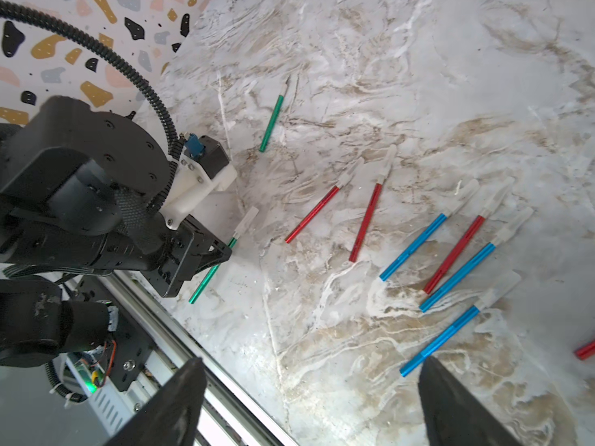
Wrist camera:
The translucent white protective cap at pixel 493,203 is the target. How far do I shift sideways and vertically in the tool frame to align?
right: 18.5 centimeters, down: 2.6 centimeters
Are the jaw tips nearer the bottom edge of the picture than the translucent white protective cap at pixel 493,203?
yes
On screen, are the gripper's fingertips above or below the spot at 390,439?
above
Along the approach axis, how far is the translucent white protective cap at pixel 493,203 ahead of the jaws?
19.8 centimeters
